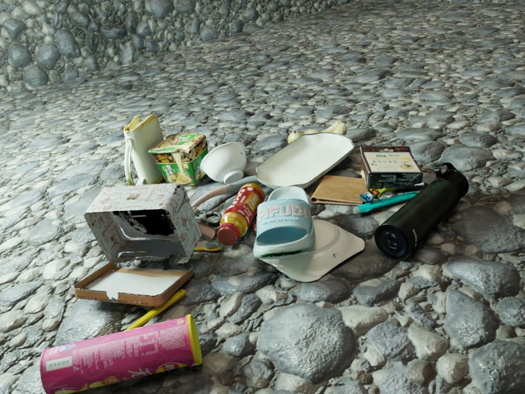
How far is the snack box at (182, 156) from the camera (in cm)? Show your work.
Opposite edges: (148, 152), (208, 152)
Real span ≈ 14.8 cm
Apparent span = 208 - 148 = 60 px
Focal length ≈ 540 px
Distance from the camera = focal length × real span / apparent span = 540 × 14.8 / 60 = 133.2 cm
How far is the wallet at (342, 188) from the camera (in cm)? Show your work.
Opposite edges: (316, 187), (366, 191)
Real span ≈ 10.8 cm
Apparent span = √((366 - 316)² + (191 - 187)²) = 50 px
Distance from the camera = focal length × real span / apparent span = 540 × 10.8 / 50 = 116.6 cm
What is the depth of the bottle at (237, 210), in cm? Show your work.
Opposite edges: (257, 184), (222, 244)
Real span ≈ 14.0 cm
Apparent span = √((257 - 222)² + (244 - 184)²) = 69 px
Distance from the camera = focal length × real span / apparent span = 540 × 14.0 / 69 = 109.6 cm
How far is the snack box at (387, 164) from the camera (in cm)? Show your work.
Opposite edges: (362, 173), (422, 173)
Real span ≈ 13.0 cm
Apparent span = 422 - 362 = 60 px
Distance from the camera = focal length × real span / apparent span = 540 × 13.0 / 60 = 117.0 cm
